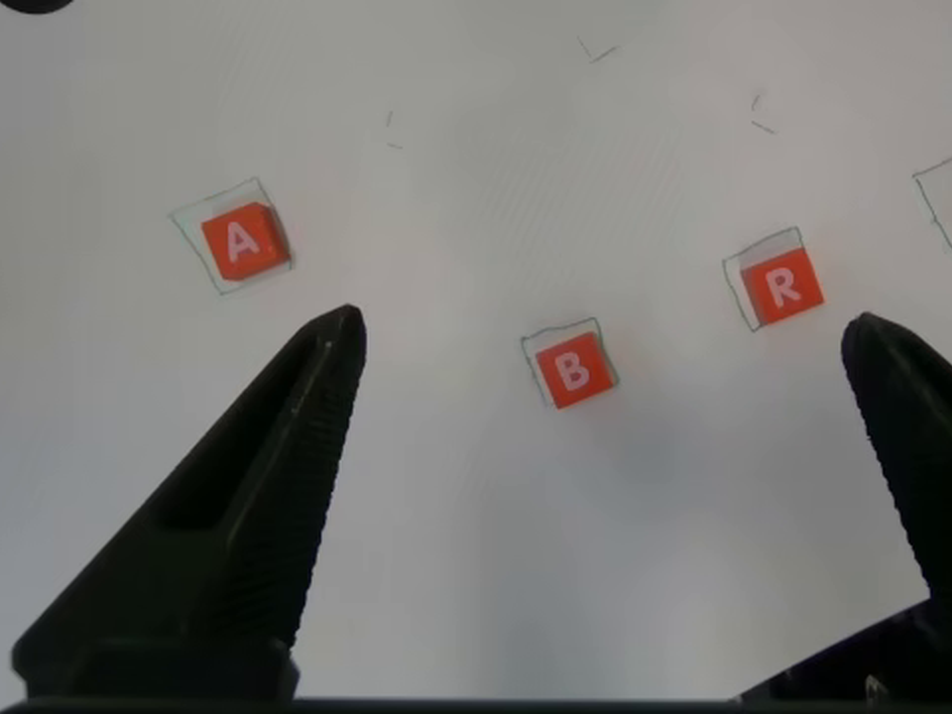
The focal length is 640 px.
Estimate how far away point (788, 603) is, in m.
0.330
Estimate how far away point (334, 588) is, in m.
0.332
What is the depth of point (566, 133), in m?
0.321
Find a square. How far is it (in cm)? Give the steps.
Pixel: (770, 274)
Endpoints: (735, 294), (810, 263)
Size in the image = sqrt((810 - 735)^2 + (294 - 263)^2) = 81 px
Actual size ≈ 3.9 cm
Distance from the camera = focal length * actual size / size in the image = 640 * 3.9 / 81 = 30.8 cm
